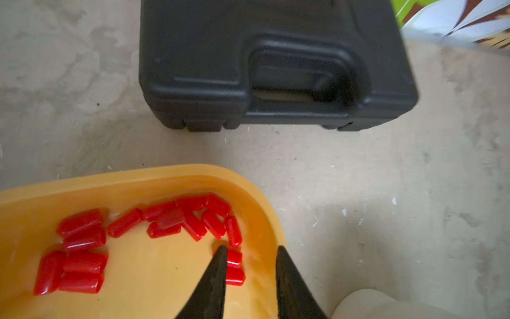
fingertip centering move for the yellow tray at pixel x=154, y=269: Left: 75 millimetres / down: 45 millimetres.
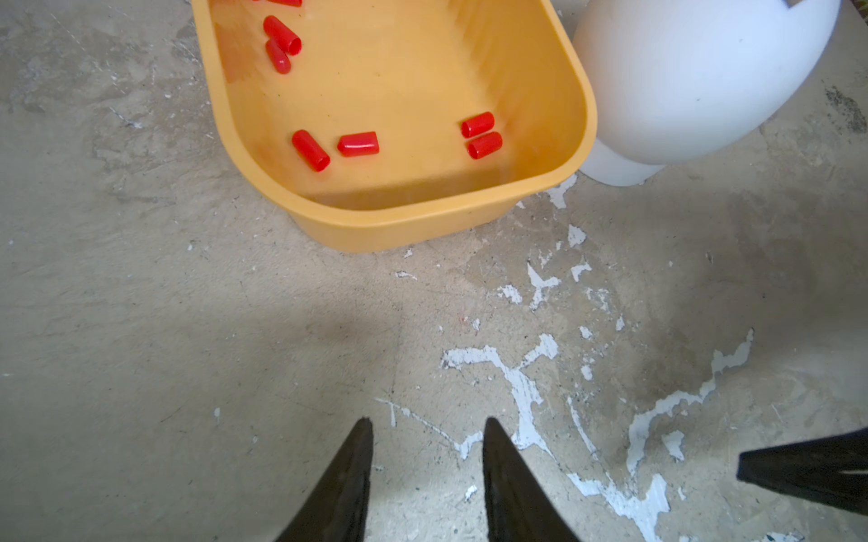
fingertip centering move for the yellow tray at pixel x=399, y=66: Left: 21 millimetres / up: 108 millimetres.
